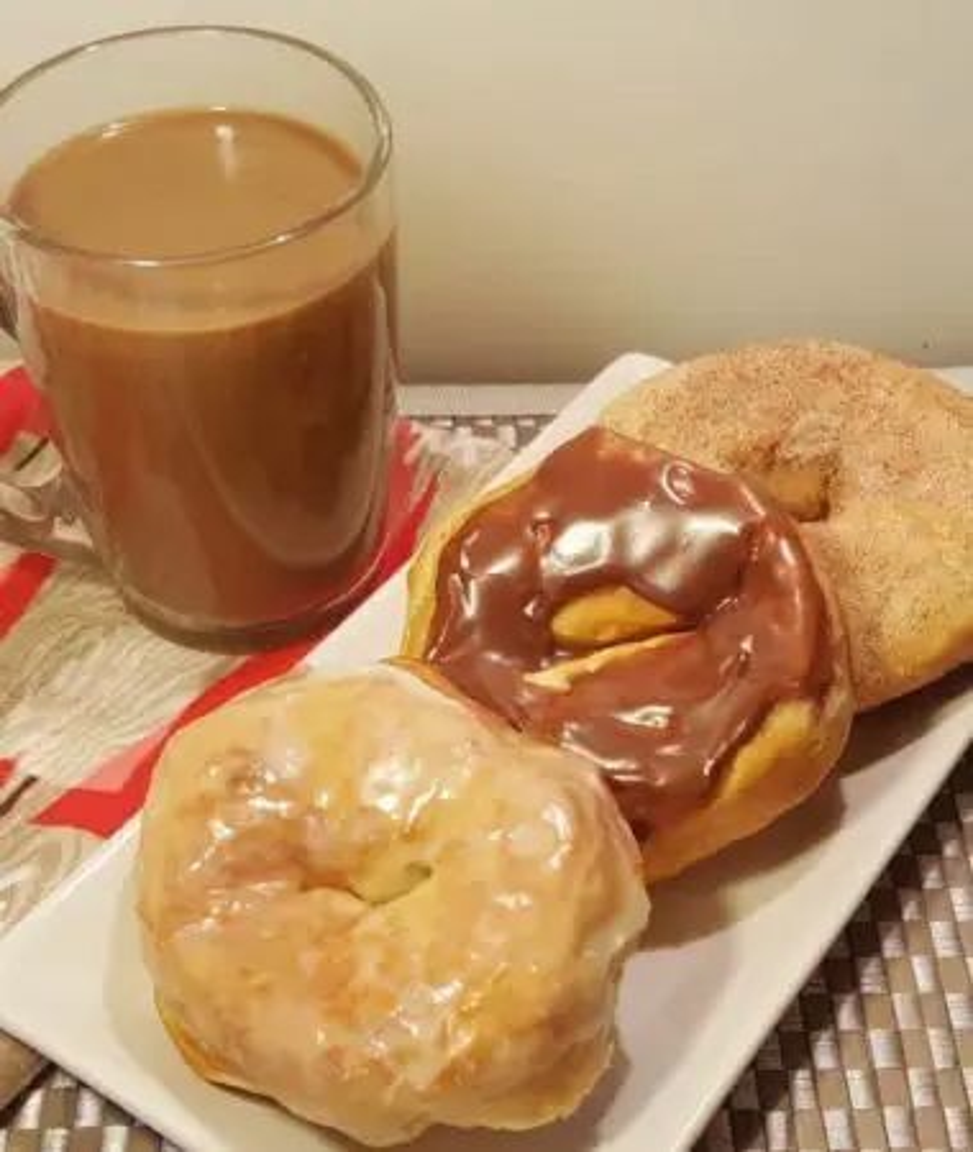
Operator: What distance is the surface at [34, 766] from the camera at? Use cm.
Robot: 57.5cm
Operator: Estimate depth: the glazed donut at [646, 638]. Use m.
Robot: 0.531m
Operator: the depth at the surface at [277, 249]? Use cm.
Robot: 54.1cm
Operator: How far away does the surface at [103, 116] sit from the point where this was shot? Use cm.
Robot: 58.8cm
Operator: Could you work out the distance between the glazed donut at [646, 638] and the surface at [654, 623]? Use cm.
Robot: 0.4cm
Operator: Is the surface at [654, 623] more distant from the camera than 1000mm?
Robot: No
